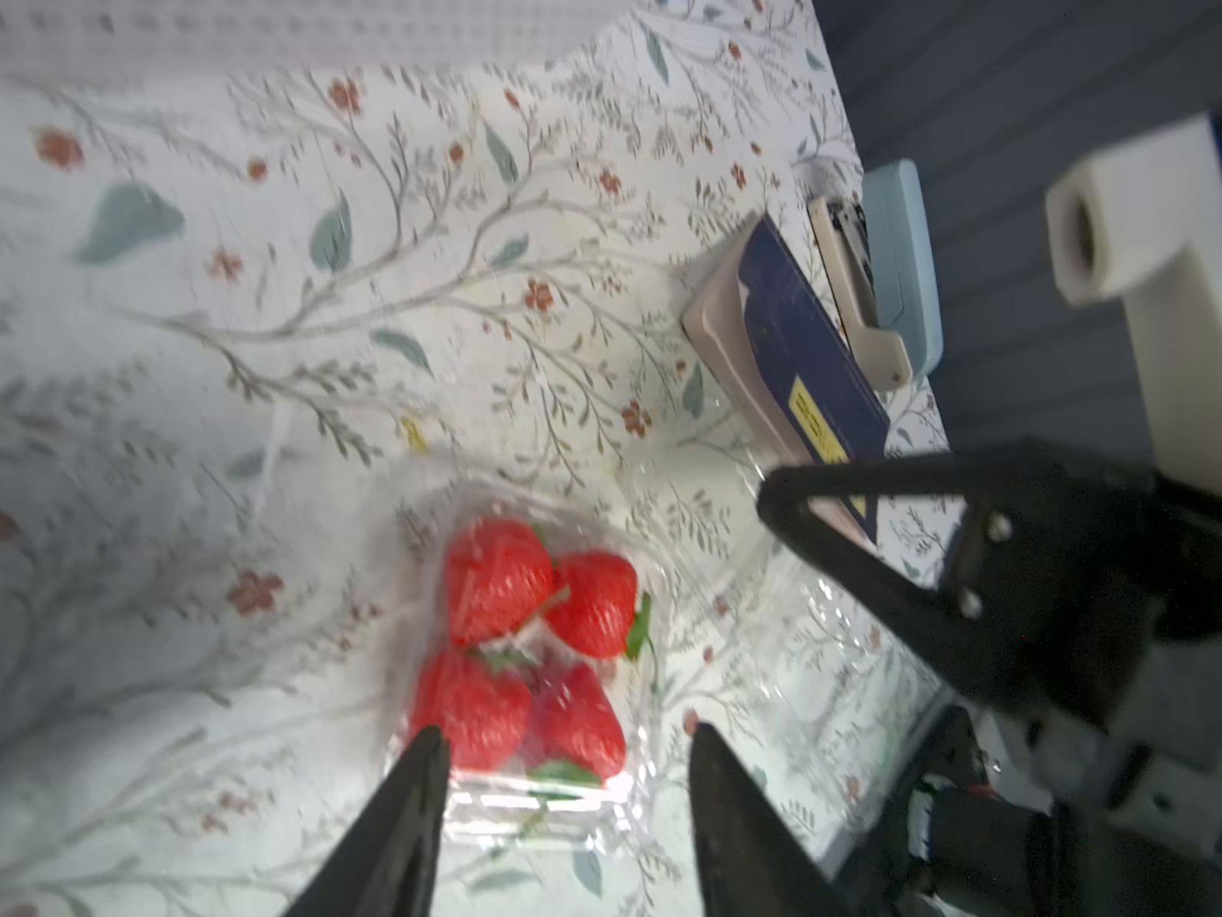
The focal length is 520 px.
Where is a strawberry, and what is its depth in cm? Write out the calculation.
Location: (499, 568)
Edge pixels: (443, 587), (552, 568)
Size in pixels = sqrt((552 - 443)**2 + (587 - 568)**2) = 111 px
True size ~ 3.8 cm
Distance = focal length * true size / size in pixels = 520 * 3.8 / 111 = 17.8 cm
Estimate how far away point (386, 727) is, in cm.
17.6
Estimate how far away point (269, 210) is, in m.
0.183
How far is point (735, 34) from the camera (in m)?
0.390
